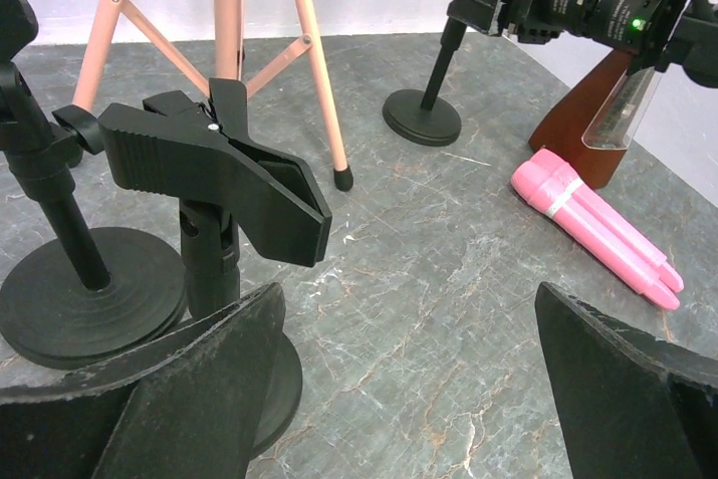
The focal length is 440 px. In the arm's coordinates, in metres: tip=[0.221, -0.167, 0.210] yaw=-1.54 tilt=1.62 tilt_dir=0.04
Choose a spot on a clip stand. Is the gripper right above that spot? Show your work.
Clip stand: pixel (90, 298)
Going straight down, the gripper lands at: (331, 461)
Error right in the image ≈ -0.179 m
Error up in the image ≈ 0.086 m
Image right, in the arm's axes = (cos(yaw), sin(yaw)) = (cos(-1.54), sin(-1.54)) = (0.031, -1.000)
Image up, in the arm's axes = (-sin(yaw), cos(yaw)) = (1.000, 0.031)
Move = error right * image right + error up * image up = -0.179 * (0.031, -1.000) + 0.086 * (1.000, 0.031) = (0.080, 0.182) m
New position = tip + move = (0.221, -0.167) + (0.080, 0.182) = (0.301, 0.015) m
Length of the move = sqrt(0.080^2 + 0.182^2) = 0.199 m
Lined up (within 0.02 m)? 0.199 >= 0.02, so no
